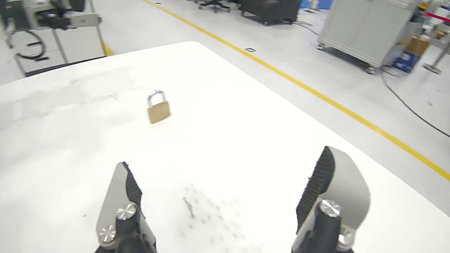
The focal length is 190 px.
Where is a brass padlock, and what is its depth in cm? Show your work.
Position in the image: (160, 111)
Endpoints: (148, 108), (168, 104)
Size in the image = sqrt((168 - 148)**2 + (108 - 104)**2) = 20 px
Physical size ~ 4.0 cm
Distance = focal length * physical size / size in the image = 190 * 4.0 / 20 = 38.0 cm
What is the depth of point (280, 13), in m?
3.394
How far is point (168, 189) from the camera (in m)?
0.278
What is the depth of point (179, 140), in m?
0.349
